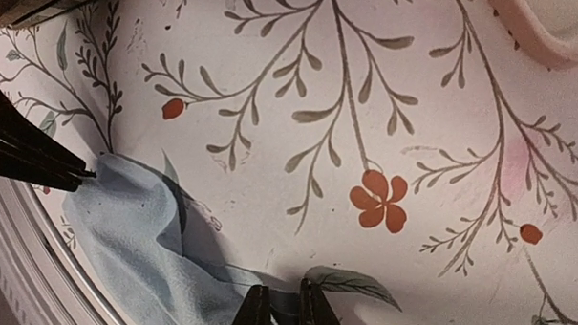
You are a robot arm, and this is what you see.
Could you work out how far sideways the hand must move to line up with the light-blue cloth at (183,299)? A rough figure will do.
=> From here, 3 centimetres left.
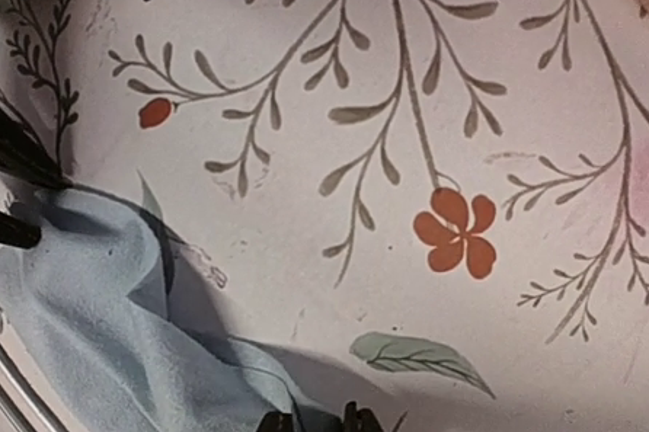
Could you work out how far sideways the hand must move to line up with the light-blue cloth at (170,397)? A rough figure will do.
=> From here, 3 centimetres left.
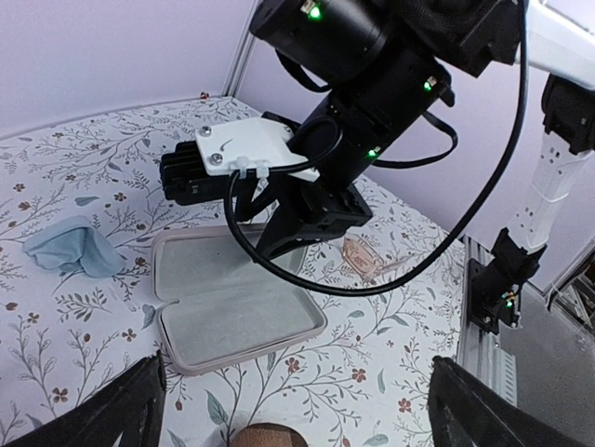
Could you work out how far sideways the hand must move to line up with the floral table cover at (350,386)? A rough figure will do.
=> From here, 5 centimetres right.
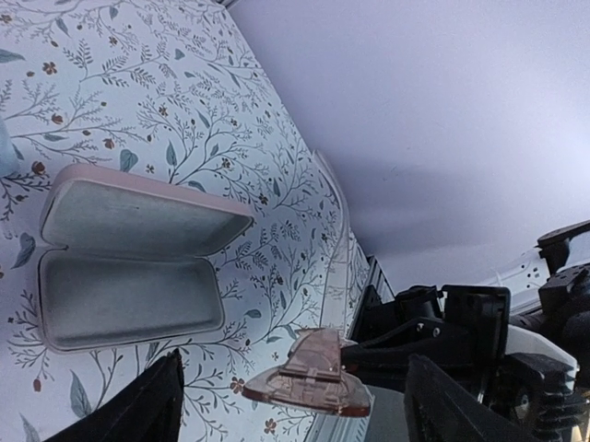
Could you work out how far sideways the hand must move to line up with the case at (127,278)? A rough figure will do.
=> From here, 13 centimetres left.
